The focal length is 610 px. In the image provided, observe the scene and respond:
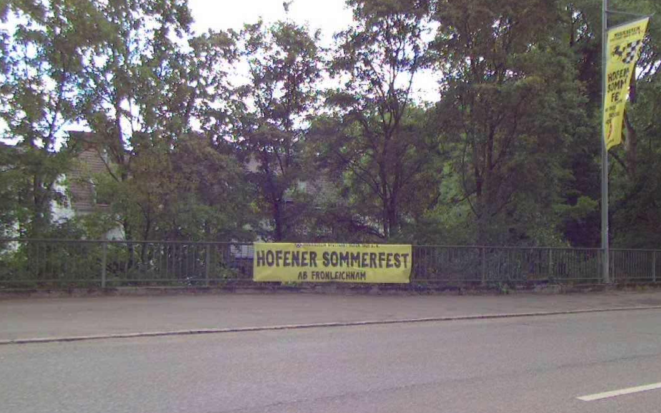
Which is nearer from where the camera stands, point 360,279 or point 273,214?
point 360,279

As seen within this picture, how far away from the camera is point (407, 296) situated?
44.2 feet

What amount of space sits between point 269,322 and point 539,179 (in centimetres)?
1150

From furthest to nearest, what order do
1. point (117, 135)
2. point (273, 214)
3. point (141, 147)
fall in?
point (273, 214)
point (117, 135)
point (141, 147)

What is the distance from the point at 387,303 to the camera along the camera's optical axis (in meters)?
12.0

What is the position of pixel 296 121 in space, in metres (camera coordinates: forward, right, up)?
(19.77, -1.11, 2.62)

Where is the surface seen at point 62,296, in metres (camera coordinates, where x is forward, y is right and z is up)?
(11.65, -5.20, -1.68)

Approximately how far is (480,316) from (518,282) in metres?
6.30

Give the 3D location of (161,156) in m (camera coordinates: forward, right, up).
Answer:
(14.73, -4.07, 1.14)

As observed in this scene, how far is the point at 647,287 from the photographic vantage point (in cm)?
1739

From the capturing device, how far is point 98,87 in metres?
18.0

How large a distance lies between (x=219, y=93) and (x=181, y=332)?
13044 mm

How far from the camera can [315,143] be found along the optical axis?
20.5 meters

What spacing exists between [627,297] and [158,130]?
1330 centimetres

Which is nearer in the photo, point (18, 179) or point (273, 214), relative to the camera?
point (18, 179)

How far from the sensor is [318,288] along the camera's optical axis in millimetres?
14465

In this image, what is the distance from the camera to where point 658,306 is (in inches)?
530

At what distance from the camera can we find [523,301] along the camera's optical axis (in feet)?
43.1

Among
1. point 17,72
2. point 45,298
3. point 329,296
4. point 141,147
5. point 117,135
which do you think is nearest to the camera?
point 45,298

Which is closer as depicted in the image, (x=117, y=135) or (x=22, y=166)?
(x=22, y=166)

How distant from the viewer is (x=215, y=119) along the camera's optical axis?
21181mm

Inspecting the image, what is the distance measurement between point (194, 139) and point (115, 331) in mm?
8567

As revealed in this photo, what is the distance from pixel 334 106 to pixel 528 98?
6.35 m
